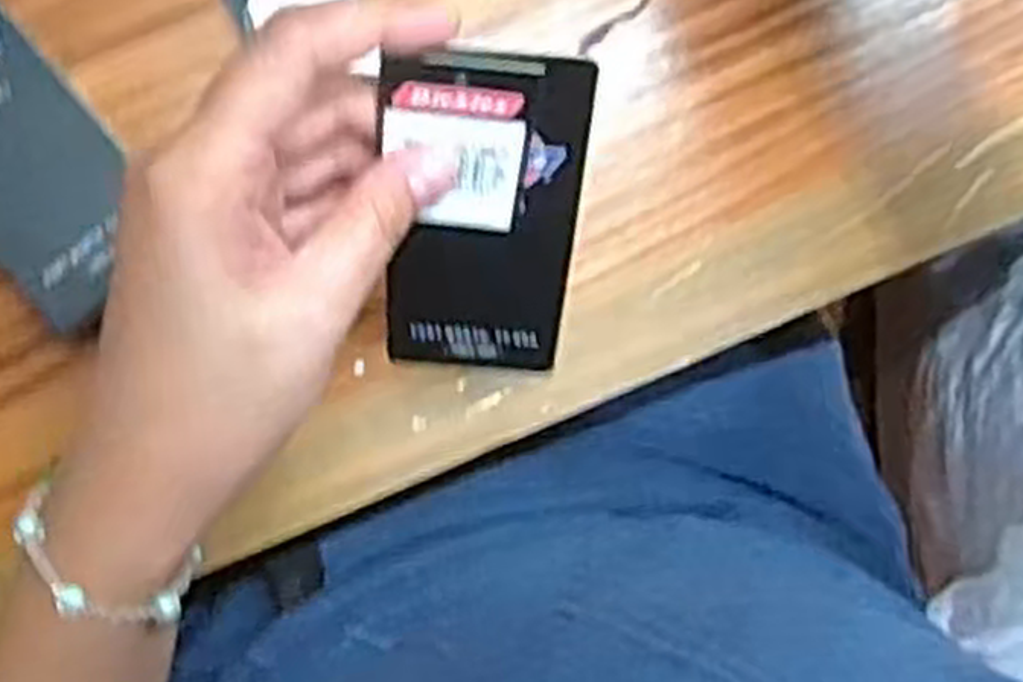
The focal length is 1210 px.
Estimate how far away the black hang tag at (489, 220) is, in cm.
31.6
